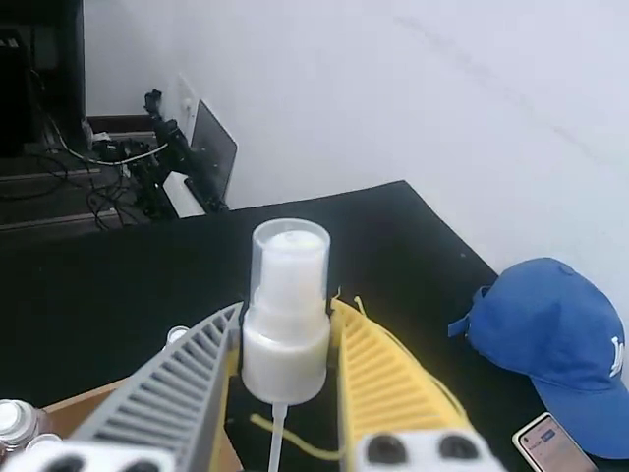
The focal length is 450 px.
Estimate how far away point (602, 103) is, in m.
0.557
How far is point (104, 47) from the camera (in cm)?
181.7
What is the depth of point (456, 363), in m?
0.557
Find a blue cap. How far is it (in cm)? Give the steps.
Location: (550, 335)
Edges: (537, 392), (612, 304)
Size in pixels = √((612 - 537)² + (392 - 304)²) = 116 px
Real size ≈ 13.7 cm
Depth = focal length × real size / size in pixels = 450 × 13.7 / 116 = 53.1 cm
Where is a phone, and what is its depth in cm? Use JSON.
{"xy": [550, 443], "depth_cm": 50.0}
